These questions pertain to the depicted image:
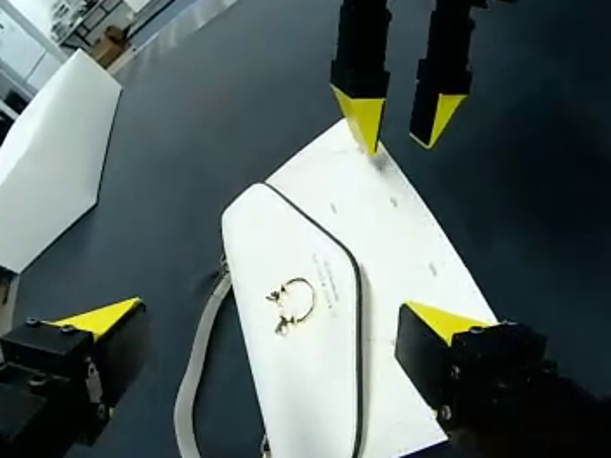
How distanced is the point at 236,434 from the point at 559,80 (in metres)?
0.37

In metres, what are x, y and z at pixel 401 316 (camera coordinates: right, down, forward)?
(0.031, 0.028, 0.113)

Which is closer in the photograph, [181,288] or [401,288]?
[401,288]

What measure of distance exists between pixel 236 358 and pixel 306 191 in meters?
0.14

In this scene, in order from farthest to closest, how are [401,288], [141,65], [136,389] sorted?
[141,65]
[136,389]
[401,288]

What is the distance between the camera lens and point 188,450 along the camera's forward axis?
0.24 metres

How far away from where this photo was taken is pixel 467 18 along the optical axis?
0.510 ft

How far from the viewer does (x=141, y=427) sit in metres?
0.28

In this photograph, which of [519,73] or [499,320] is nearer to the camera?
[499,320]

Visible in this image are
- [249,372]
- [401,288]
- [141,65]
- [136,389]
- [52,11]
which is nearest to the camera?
[401,288]

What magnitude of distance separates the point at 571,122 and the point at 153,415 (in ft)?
1.37

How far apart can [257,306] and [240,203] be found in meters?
0.08

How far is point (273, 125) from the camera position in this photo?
1.232ft

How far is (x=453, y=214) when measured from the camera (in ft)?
0.78

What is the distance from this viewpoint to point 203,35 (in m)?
0.62

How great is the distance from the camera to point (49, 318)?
1.451 ft

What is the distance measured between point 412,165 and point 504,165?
0.07 meters

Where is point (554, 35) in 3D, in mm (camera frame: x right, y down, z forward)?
(233, -163, 242)

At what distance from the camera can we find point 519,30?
26.5cm

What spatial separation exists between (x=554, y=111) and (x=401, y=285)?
18.6 cm

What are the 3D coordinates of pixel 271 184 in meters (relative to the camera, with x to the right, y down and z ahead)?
(-0.024, -0.032, 0.261)

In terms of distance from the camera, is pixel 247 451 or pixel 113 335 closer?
pixel 113 335

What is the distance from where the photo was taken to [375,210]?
0.21 meters
